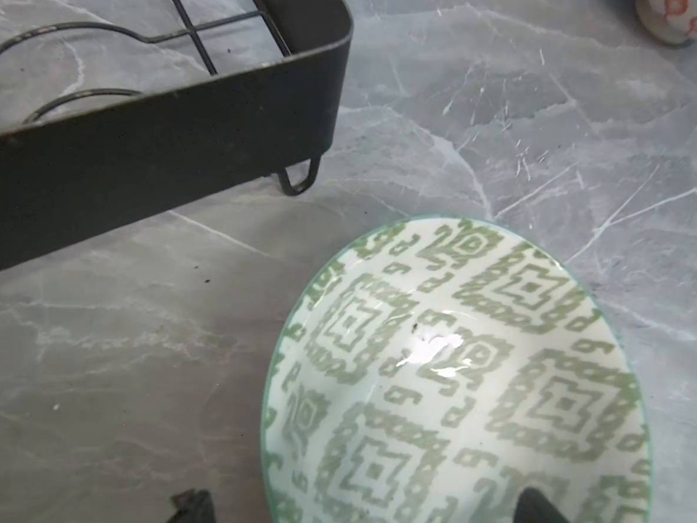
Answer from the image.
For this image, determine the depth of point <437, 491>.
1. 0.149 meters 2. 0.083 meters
1. 0.149 meters
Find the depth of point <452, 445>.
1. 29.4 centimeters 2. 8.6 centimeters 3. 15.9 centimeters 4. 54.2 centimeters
3. 15.9 centimeters
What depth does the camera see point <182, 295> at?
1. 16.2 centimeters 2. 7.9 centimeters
1. 16.2 centimeters
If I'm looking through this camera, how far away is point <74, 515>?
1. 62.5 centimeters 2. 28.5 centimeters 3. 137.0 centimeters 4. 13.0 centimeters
4. 13.0 centimeters
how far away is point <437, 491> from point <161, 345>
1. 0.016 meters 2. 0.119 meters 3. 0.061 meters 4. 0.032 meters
2. 0.119 meters
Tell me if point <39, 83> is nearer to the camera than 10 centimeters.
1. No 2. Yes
1. No
